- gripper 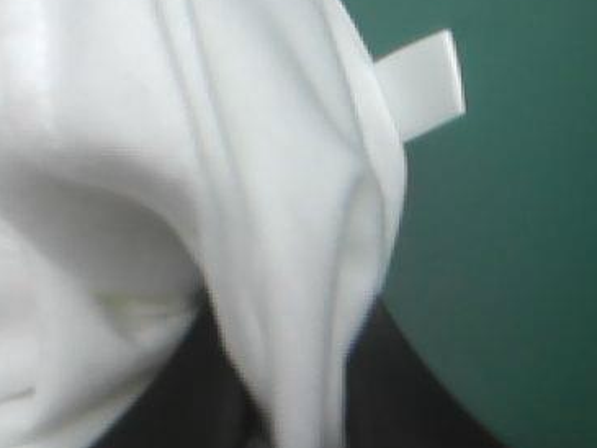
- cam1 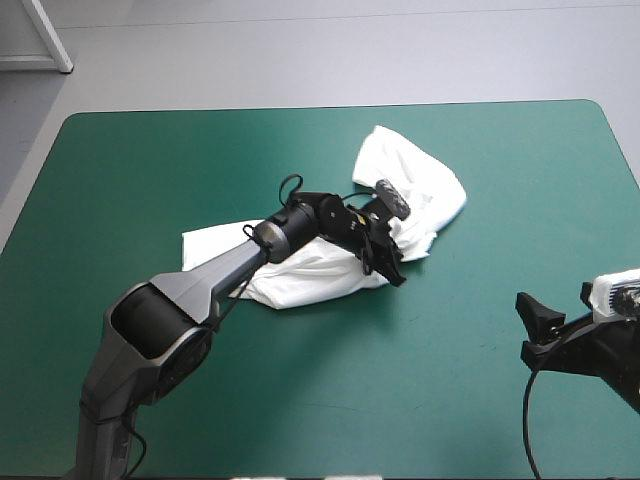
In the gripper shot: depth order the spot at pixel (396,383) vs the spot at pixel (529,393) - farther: spot at pixel (529,393)
